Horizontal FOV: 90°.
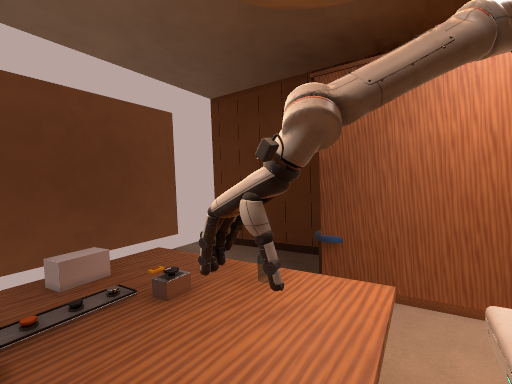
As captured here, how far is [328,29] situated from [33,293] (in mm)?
3315

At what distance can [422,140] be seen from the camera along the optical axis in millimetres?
2205

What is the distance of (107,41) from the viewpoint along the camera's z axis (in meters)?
2.902

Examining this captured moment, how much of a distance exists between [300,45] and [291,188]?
2.027m

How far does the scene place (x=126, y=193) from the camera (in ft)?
16.559

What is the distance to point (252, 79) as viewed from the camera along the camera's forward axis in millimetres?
4136

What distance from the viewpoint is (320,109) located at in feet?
1.133

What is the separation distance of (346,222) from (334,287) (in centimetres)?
166.2

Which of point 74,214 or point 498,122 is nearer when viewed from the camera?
point 498,122

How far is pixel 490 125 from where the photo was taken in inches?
77.41

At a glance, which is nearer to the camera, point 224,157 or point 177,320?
point 177,320

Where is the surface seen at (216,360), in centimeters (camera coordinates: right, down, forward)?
(-9.8, 41.7, 63.6)

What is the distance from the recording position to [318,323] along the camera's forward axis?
0.782 meters

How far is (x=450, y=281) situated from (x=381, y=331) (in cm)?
194.3

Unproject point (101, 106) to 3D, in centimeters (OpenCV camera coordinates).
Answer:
(-280.7, -155.3, 466.6)

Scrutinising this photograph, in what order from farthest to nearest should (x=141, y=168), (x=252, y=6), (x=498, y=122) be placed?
1. (x=141, y=168)
2. (x=252, y=6)
3. (x=498, y=122)

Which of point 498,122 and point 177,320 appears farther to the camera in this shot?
point 498,122

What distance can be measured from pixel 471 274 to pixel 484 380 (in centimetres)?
86.0

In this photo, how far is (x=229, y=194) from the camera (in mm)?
434

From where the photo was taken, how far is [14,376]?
1.991 feet

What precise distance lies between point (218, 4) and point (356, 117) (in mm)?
2605

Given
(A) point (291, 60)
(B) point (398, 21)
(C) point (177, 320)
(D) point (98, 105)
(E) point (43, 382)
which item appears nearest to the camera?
(E) point (43, 382)

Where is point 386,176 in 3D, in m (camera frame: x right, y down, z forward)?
(1.204, -0.143, 2.369)
